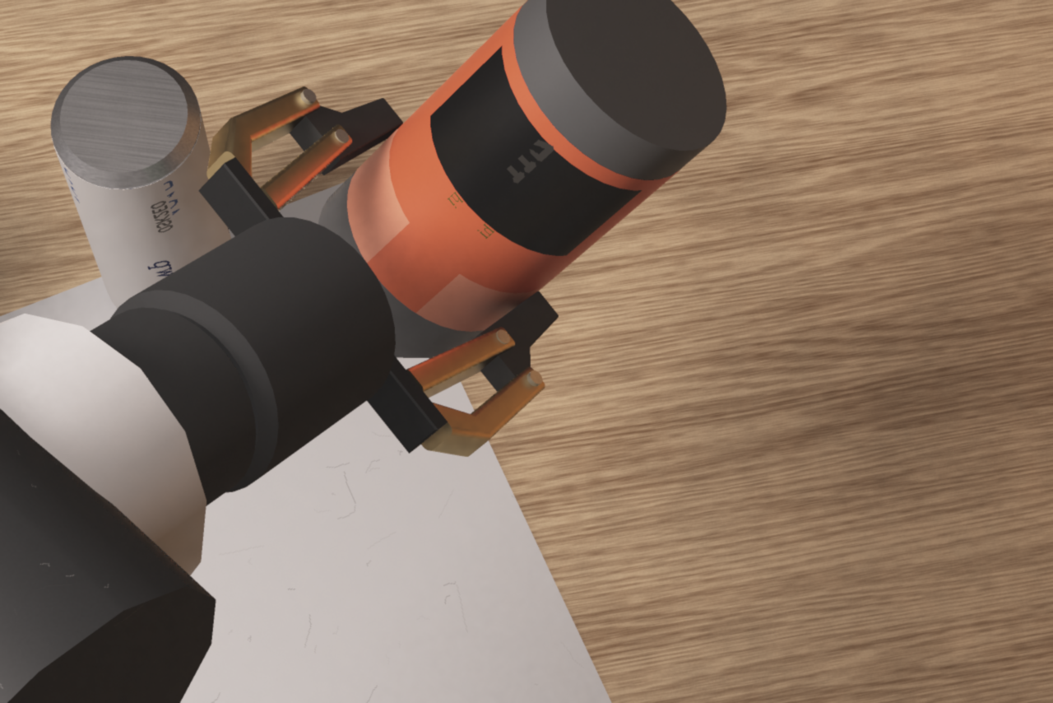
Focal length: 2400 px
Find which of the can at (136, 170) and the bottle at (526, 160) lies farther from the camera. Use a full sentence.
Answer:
Of the two, the can at (136, 170) and the bottle at (526, 160), the farther is the can.
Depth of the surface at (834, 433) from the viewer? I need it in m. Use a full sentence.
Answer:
The distance from the camera to the surface at (834, 433) comes out to 0.946 meters.
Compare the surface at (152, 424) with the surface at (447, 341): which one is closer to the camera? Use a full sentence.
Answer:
Of the surface at (447, 341) and the surface at (152, 424), the one nearer the lens is the surface at (152, 424).
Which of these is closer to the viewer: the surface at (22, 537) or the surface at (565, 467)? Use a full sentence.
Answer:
The surface at (22, 537) and the surface at (565, 467) differ in depth, and the closer of them is the surface at (22, 537).
